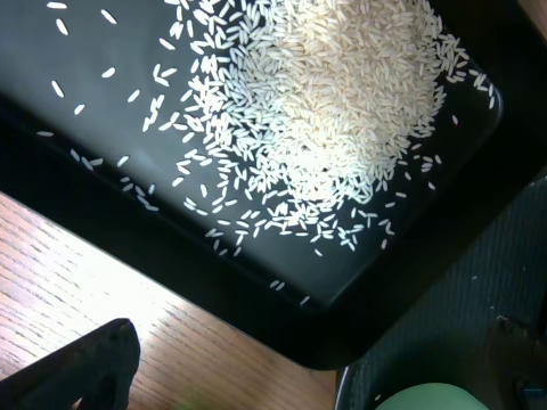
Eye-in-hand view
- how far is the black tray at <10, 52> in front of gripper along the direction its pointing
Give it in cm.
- 9.6 centimetres.
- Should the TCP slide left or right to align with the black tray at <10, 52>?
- Left.
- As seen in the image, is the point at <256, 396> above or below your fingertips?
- Below.
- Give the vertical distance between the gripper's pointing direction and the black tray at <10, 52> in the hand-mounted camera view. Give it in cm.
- 6.2 centimetres up.
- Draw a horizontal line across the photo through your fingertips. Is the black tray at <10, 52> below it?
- No.
